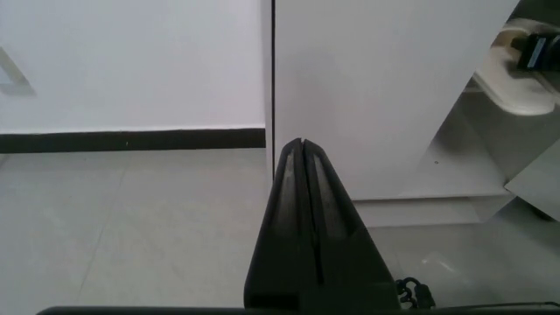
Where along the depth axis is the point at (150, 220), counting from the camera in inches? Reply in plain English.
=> Its depth is about 27.7 inches.
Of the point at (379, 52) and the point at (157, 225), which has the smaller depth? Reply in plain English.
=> The point at (379, 52) is closer to the camera.
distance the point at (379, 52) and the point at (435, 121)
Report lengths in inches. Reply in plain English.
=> I get 6.4 inches.
